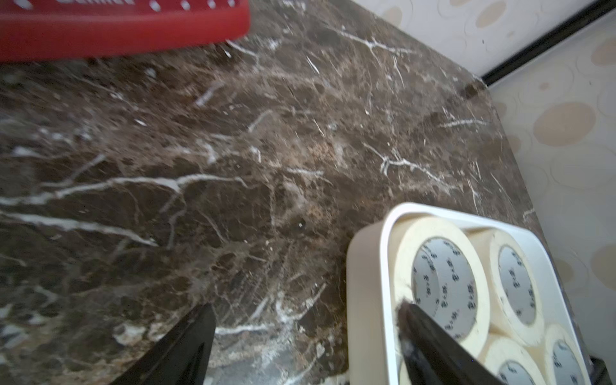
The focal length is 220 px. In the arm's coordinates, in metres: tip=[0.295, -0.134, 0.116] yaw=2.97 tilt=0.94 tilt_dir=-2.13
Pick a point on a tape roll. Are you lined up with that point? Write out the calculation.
Tape roll: at (408, 247)
Where the gripper would land, going straight down: (248, 299)
Error right in the image ≈ 0.113 m
Error up in the image ≈ 0.038 m
Image right, in the arm's axes = (cos(yaw), sin(yaw)) = (cos(2.97), sin(2.97)) = (-0.985, 0.171)
Image up, in the arm's axes = (-sin(yaw), cos(yaw)) = (-0.171, -0.985)
Move = error right * image right + error up * image up = 0.113 * (-0.985, 0.171) + 0.038 * (-0.171, -0.985) = (-0.118, -0.018) m
Target = tip + move = (0.295, -0.134) + (-0.118, -0.018) = (0.177, -0.152) m
Length of the move = sqrt((-0.118)^2 + (-0.018)^2) = 0.119 m
Lined up (within 0.02 m)? 0.119 >= 0.02, so no
